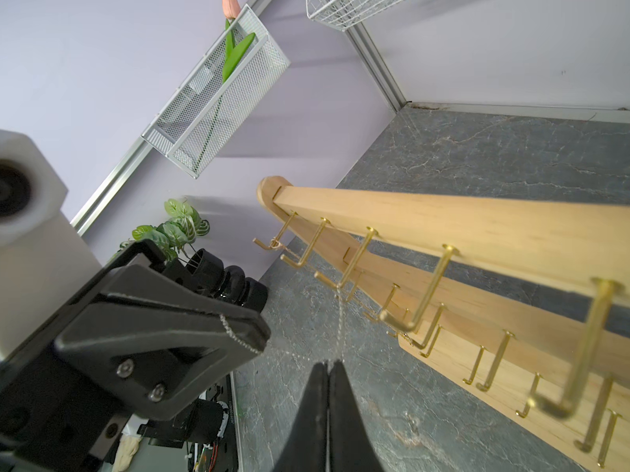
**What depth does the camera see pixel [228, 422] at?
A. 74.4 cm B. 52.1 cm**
B

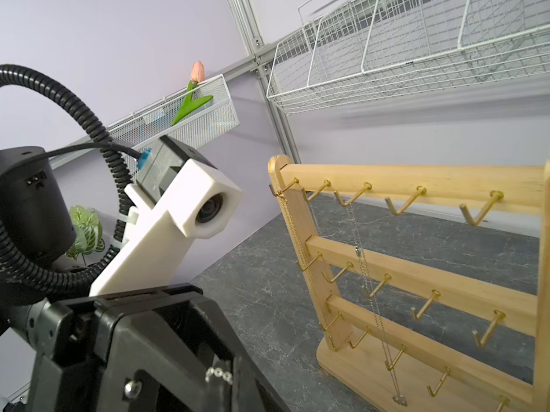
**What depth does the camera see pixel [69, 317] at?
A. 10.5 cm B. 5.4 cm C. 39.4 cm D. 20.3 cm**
A

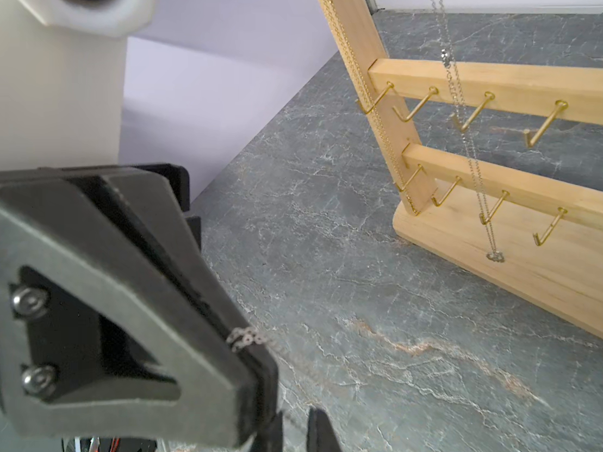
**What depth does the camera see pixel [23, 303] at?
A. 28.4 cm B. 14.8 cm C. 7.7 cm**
C

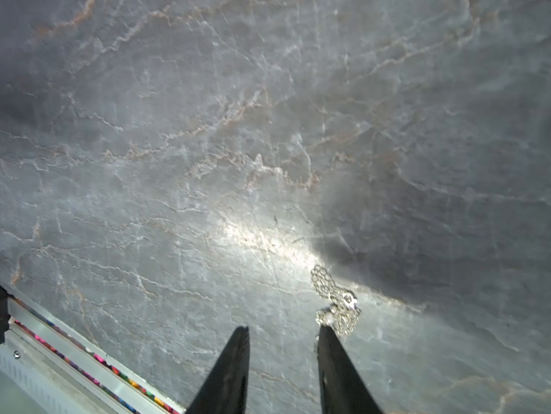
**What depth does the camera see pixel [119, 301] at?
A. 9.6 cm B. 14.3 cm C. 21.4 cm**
C

